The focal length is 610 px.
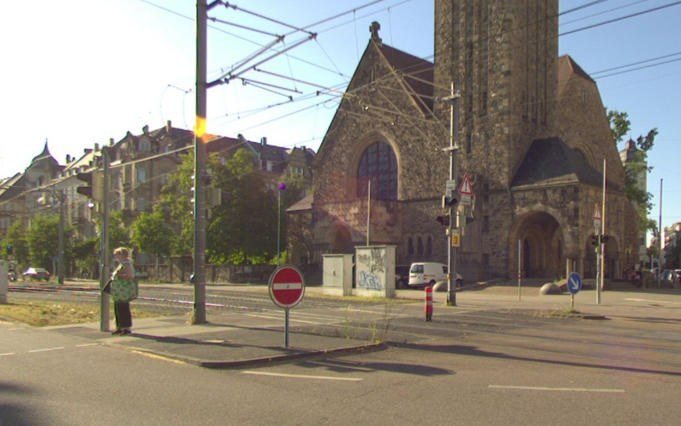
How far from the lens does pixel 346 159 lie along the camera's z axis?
182 feet

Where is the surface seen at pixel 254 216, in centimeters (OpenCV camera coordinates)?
(-832, 44, 6170)

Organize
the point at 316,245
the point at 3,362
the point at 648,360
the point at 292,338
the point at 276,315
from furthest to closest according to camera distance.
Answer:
the point at 316,245, the point at 276,315, the point at 292,338, the point at 3,362, the point at 648,360

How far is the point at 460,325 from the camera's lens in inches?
549

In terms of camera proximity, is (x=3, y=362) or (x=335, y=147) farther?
(x=335, y=147)

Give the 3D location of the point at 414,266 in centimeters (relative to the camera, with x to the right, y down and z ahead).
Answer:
(512, 353, 4102)

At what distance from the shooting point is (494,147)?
1698 inches

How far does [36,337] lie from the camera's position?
1244 centimetres

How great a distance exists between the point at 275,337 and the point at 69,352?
129 inches

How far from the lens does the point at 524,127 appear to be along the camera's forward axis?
4386 centimetres

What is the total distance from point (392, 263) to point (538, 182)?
65.5ft

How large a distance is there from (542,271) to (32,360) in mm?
40709

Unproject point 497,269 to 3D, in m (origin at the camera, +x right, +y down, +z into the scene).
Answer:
(11.24, 3.84, 42.28)

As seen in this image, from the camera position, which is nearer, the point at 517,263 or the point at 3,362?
the point at 3,362

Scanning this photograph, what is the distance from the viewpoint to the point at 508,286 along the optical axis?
132ft

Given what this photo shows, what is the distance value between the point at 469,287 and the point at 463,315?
2319 centimetres

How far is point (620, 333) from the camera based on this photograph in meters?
12.1

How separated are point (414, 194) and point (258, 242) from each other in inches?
681

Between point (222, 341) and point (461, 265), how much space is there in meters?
35.4

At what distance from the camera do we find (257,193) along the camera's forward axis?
5793 cm

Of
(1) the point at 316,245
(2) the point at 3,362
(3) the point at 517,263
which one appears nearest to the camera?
(2) the point at 3,362

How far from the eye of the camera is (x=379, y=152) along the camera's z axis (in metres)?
53.4

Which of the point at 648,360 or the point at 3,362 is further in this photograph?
the point at 3,362
